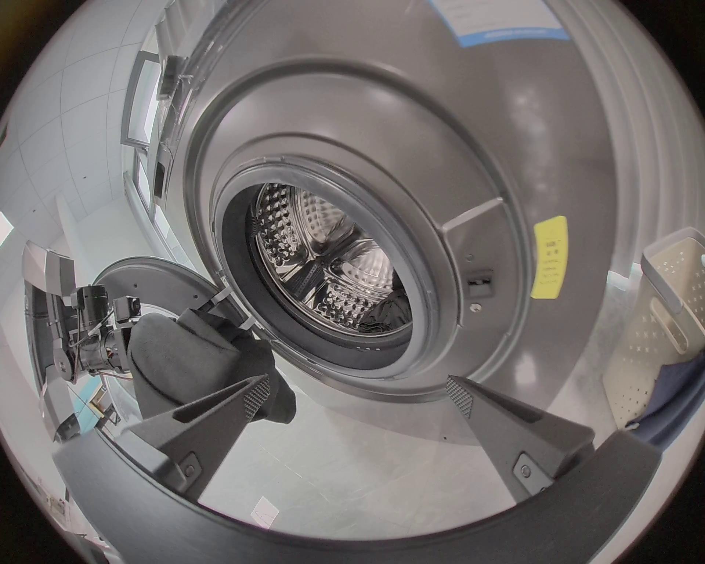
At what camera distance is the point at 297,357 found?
370mm

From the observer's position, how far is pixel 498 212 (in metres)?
0.09

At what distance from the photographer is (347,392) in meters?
0.34

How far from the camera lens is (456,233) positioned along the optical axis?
0.352 feet

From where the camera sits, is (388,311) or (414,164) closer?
(414,164)

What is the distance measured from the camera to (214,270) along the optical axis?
31.8 cm

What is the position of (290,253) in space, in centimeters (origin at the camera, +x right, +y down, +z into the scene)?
(-18.3, -8.4, 54.6)

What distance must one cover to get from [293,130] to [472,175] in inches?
4.74

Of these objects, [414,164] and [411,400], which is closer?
[414,164]

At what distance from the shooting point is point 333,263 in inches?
23.25

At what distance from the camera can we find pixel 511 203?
78mm

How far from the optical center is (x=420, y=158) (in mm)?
91

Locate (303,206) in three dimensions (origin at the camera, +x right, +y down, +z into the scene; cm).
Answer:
(-14.2, -21.8, 52.0)

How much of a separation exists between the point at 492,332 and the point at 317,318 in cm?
32.4

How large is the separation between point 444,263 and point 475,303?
0.04 meters

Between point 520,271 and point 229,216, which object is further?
point 229,216

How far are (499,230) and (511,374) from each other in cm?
14.6
